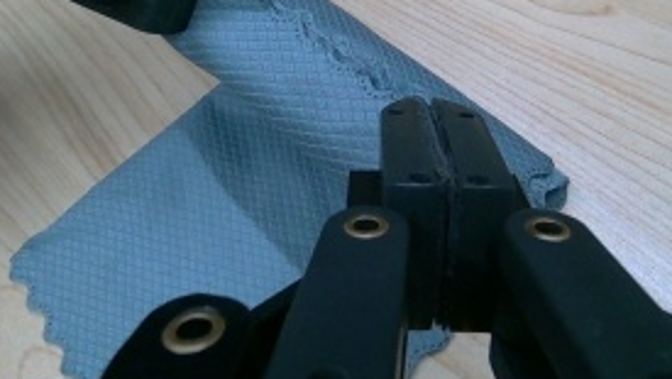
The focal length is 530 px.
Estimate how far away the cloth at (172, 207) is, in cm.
16.6
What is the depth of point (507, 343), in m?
0.074
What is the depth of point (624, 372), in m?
0.048
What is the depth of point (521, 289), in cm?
6.5
